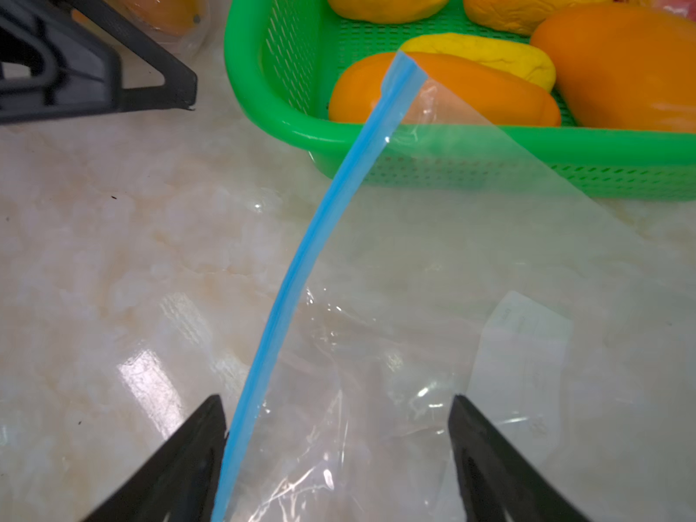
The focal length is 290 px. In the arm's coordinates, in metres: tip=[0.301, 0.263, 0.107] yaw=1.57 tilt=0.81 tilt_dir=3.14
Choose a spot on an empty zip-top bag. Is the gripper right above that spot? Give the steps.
Empty zip-top bag: pixel (430, 271)
Where the gripper would land: (343, 391)
Error right in the image ≈ 0.062 m
Error up in the image ≈ 0.073 m
Image right, in the arm's axes = (cos(yaw), sin(yaw)) = (cos(1.57), sin(1.57)) = (0.001, 1.000)
Image up, in the arm's axes = (-sin(yaw), cos(yaw)) = (-1.000, 0.001)
Move = error right × image right + error up × image up = 0.062 × (0.001, 1.000) + 0.073 × (-1.000, 0.001) = (-0.073, 0.062) m
Target = tip + move = (0.301, 0.263) + (-0.073, 0.062) = (0.228, 0.325) m
Length of the move = √((-0.073)² + 0.062²) = 0.096 m
Lined up (within 0.02 m)? 0.096 ≥ 0.02, so no
